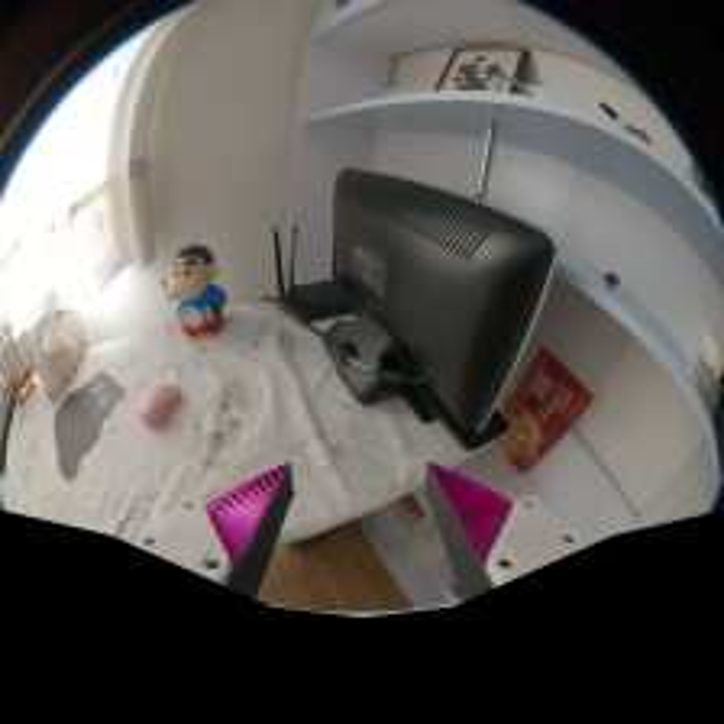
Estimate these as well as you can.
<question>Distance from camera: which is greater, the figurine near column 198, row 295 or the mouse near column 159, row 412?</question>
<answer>The figurine.</answer>
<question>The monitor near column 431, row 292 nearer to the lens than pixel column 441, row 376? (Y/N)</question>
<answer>Y.</answer>
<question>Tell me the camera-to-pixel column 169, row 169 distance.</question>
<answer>545 millimetres.</answer>
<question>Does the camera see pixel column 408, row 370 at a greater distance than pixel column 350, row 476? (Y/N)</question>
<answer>Y.</answer>
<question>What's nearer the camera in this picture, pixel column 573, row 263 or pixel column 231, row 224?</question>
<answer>Pixel column 573, row 263.</answer>
